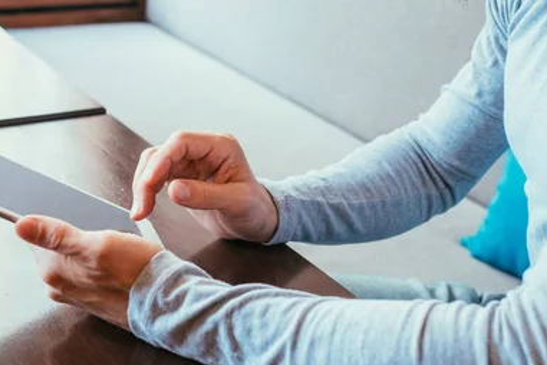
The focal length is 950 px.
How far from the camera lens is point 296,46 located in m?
2.37

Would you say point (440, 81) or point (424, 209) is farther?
point (440, 81)

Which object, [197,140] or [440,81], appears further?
[440,81]

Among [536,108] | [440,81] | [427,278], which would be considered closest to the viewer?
[536,108]

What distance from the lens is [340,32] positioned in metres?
2.22

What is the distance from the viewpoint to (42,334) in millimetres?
807

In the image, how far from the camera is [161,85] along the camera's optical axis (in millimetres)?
2391

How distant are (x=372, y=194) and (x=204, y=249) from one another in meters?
0.25

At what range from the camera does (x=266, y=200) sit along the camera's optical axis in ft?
3.29

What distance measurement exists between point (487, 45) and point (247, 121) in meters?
1.12

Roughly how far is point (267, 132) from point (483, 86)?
3.45 ft

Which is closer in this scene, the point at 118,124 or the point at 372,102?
the point at 118,124

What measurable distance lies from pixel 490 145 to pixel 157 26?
2016mm

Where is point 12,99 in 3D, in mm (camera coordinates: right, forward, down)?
(-362, 1317, -114)

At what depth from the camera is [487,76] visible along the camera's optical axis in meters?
1.13

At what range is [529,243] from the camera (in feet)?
3.43

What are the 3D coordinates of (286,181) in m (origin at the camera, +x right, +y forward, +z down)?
(0.01, 1.08, 0.00)

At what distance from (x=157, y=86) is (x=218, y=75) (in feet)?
0.71

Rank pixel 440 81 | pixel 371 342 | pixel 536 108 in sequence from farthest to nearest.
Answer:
pixel 440 81, pixel 536 108, pixel 371 342

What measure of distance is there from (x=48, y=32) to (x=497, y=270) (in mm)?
1726

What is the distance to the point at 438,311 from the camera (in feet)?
2.45

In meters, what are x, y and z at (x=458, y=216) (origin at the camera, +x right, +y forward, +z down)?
(0.36, 1.86, 0.07)

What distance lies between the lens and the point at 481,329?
2.36 ft
